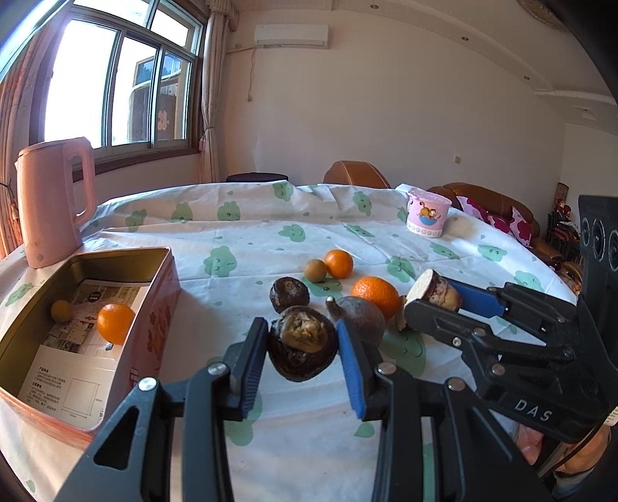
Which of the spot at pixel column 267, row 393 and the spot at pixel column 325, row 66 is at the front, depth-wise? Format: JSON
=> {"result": "spot at pixel column 267, row 393"}
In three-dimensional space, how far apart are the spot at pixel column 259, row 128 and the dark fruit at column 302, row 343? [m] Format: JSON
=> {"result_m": 2.6}
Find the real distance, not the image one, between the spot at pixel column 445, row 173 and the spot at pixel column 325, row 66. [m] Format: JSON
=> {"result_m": 1.9}
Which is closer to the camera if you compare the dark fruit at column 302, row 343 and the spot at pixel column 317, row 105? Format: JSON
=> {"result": "dark fruit at column 302, row 343"}
